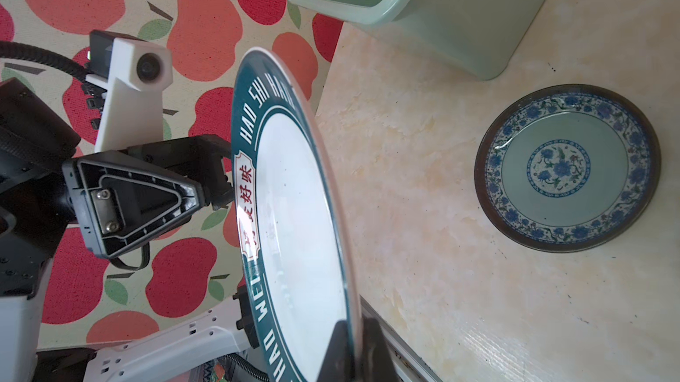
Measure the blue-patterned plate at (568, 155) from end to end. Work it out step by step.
Physical span ≈ 14.6 cm
Endpoints: (567, 84), (567, 251)
Apparent span = 251 - 84 = 167 px
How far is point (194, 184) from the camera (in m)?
0.186
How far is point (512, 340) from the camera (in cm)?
28.9
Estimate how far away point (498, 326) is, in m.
0.301
